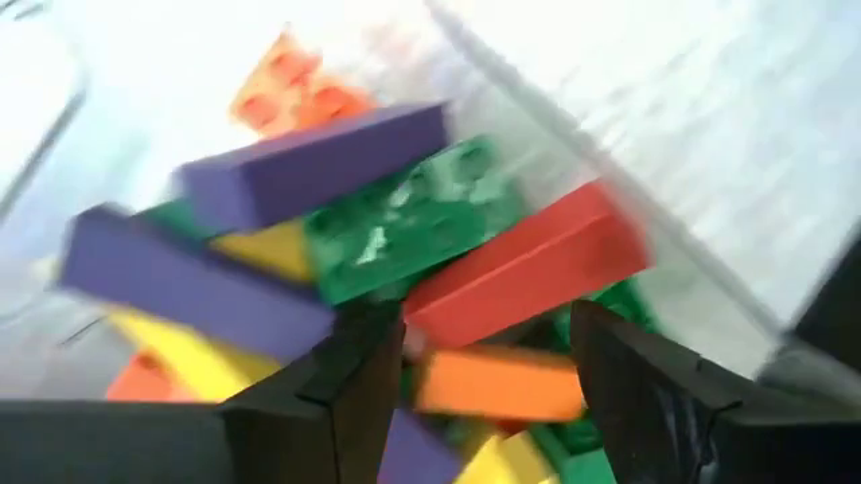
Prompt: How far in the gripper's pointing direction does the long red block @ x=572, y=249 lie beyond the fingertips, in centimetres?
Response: 1.7

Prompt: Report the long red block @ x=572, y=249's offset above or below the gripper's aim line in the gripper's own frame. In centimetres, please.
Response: up 1.3

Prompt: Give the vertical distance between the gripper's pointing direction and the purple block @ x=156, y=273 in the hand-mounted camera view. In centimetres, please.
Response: up 0.4

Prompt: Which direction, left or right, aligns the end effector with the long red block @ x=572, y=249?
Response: right

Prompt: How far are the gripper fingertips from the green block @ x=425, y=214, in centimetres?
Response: 4.1

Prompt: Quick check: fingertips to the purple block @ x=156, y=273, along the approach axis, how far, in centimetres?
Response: 2.1

